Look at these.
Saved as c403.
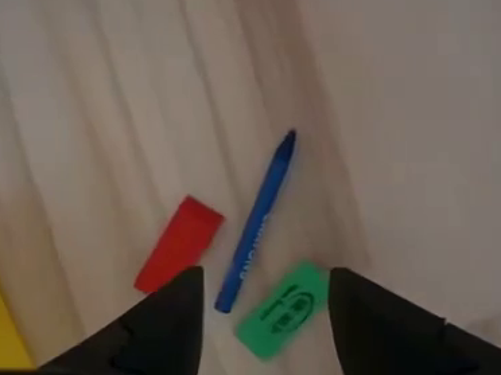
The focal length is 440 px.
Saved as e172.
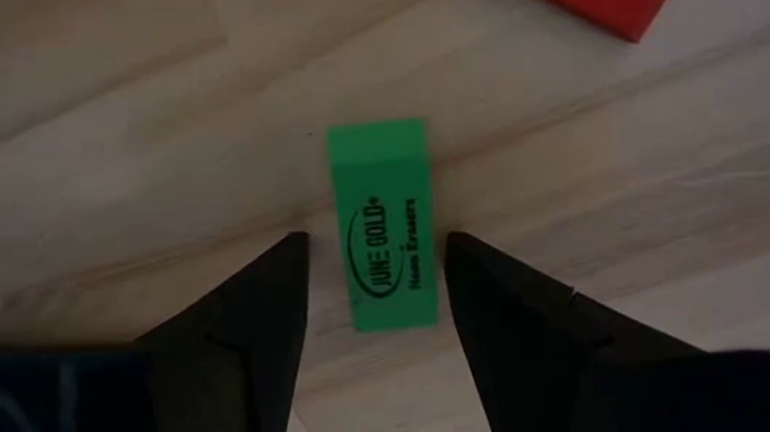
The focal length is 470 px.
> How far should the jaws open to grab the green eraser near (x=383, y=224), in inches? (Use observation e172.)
0.8 in
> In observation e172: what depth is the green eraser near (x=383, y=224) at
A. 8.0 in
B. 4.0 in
B
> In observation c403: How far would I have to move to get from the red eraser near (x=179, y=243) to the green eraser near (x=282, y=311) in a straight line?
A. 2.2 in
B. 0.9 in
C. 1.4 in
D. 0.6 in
A
